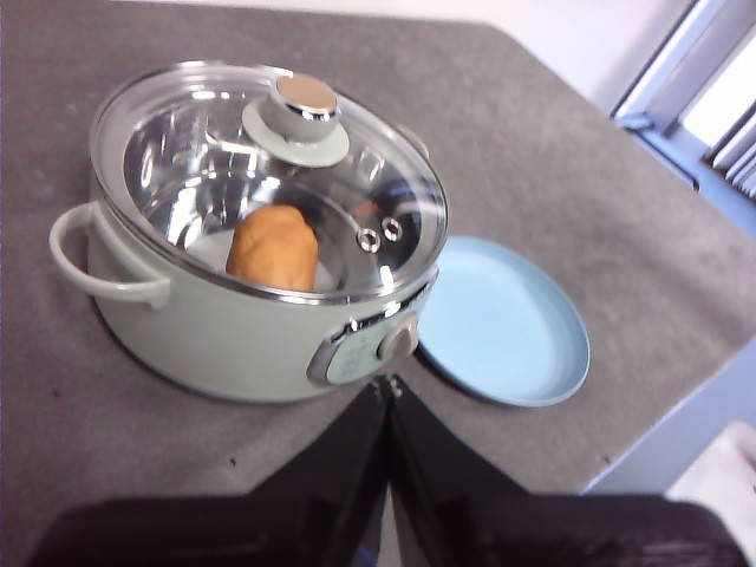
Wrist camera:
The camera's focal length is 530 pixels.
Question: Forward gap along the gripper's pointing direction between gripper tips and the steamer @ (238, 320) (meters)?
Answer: 0.164 m.

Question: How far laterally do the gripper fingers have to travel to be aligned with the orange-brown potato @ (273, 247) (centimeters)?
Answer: 7.7 cm left.

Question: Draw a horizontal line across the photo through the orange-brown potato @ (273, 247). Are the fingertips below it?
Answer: Yes.

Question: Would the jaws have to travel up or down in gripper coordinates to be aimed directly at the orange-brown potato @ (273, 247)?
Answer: Down.

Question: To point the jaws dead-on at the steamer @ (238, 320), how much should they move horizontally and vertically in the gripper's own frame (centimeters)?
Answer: 8.5 cm left, then 5.5 cm down.

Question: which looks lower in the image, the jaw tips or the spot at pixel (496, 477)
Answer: The spot at pixel (496, 477).

